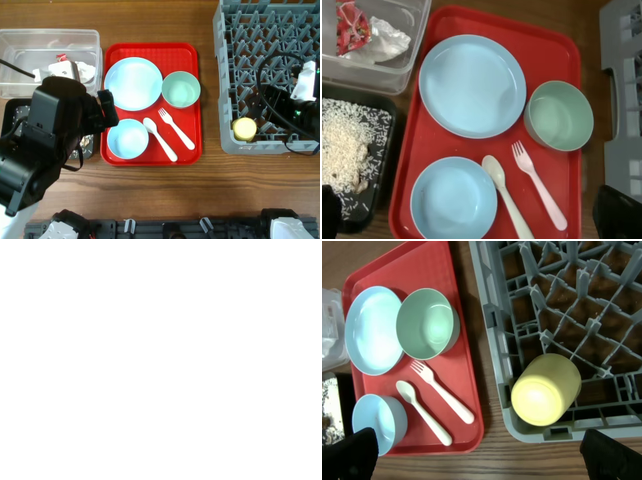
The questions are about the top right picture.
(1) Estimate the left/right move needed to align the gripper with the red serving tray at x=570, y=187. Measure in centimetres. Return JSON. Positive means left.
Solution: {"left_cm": -17.4}
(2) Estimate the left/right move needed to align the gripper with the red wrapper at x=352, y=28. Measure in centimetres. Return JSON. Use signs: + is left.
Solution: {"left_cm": 17.5}
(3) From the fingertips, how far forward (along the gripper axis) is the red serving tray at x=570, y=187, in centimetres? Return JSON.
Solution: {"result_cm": 27.1}
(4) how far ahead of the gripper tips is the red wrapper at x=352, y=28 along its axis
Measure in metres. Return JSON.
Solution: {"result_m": 0.342}
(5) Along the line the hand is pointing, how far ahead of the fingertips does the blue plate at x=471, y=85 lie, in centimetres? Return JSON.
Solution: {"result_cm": 35.9}
